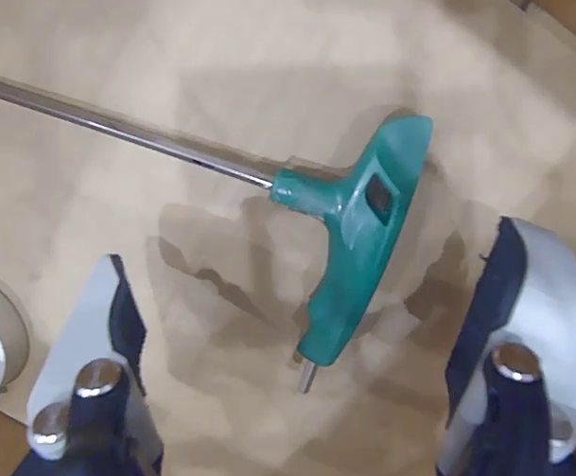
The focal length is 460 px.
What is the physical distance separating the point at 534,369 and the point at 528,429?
0.011m

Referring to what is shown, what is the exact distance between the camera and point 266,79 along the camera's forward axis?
0.125m

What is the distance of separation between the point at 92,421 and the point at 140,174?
0.083m

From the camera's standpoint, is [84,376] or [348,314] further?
[348,314]

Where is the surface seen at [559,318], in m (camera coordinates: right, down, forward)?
(0.049, 0.015, 0.078)

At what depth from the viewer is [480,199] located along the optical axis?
0.129m

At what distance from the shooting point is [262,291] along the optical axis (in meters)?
0.149

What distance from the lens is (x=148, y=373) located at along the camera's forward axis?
0.549 feet

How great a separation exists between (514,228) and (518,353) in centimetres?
3.3

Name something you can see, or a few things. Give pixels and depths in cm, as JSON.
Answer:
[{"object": "T-shaped key", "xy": [379, 195], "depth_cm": 11.9}]

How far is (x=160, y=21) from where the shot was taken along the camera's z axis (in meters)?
0.124

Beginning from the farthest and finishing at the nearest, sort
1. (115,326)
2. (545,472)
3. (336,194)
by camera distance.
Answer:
1. (336,194)
2. (115,326)
3. (545,472)

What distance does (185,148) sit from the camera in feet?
0.442

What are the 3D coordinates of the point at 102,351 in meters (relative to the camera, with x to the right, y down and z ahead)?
(-0.038, 0.023, 0.091)

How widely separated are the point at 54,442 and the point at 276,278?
0.082 metres

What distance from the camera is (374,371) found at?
155mm

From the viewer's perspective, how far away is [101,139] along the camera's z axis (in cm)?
13.8

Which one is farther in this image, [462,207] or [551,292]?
[462,207]
